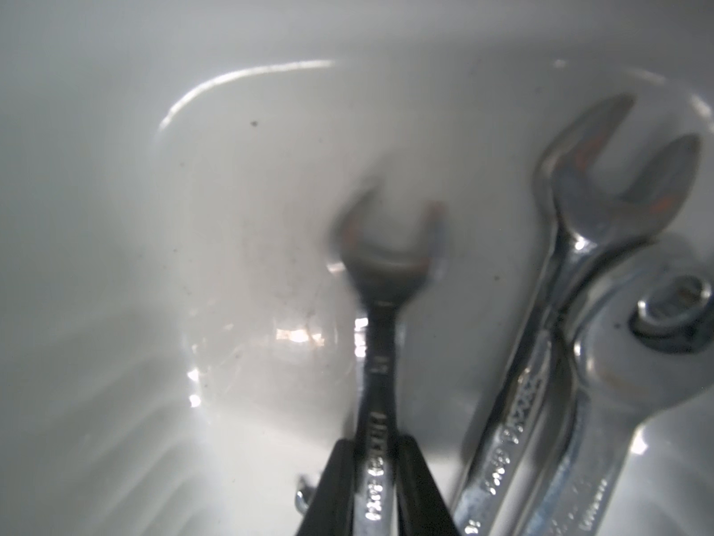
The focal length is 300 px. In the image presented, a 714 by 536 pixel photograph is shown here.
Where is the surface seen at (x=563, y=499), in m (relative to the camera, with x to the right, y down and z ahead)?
(0.063, 0.066, 0.089)

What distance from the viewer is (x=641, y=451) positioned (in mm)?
83

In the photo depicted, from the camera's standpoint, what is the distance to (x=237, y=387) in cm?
9.5

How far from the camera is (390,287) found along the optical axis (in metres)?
0.077

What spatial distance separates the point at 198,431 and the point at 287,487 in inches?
1.43

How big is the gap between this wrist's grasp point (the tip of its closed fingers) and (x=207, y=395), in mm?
54

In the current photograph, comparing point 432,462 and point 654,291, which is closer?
point 654,291

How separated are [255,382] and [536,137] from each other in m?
0.095

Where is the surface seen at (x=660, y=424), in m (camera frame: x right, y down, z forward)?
(0.084, 0.040, 0.080)

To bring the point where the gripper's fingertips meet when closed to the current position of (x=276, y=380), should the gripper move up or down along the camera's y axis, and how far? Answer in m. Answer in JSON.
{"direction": "up", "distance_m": 0.020}

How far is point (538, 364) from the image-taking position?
0.255ft

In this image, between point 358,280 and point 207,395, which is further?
point 207,395

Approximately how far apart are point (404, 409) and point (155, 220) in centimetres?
8.2

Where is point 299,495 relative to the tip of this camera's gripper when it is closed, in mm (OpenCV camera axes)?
(-24, 23, 12)

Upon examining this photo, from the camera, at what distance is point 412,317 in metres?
0.079

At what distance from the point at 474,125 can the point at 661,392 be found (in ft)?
0.260

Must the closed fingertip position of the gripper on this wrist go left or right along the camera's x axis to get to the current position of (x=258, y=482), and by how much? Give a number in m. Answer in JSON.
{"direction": "left", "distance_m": 0.038}

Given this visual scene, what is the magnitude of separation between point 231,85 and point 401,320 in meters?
0.063

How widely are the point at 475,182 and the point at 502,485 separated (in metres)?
0.087

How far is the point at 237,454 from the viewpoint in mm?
105

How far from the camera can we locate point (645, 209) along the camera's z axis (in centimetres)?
6.2

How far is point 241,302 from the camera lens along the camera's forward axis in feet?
0.274

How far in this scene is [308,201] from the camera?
0.232 feet

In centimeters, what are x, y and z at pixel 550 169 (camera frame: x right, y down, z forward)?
(4.1, -1.9, 6.3)

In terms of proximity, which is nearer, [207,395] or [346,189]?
[346,189]
